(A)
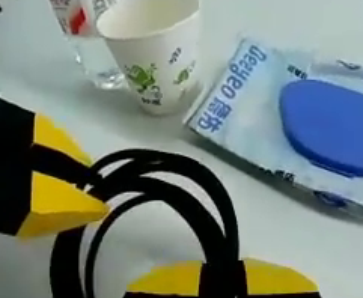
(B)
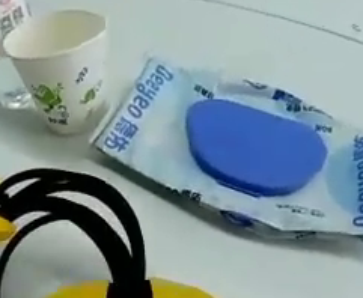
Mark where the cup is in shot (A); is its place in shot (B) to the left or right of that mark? Left
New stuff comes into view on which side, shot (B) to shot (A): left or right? Left
